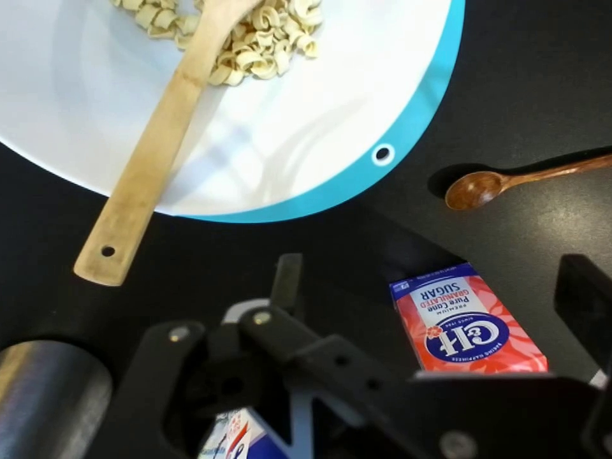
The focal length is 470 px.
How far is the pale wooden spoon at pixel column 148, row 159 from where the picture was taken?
About 289 mm
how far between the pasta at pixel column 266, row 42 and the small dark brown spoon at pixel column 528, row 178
About 296 mm
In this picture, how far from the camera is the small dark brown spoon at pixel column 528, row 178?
About 472 mm
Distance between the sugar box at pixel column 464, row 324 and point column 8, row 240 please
About 440 mm
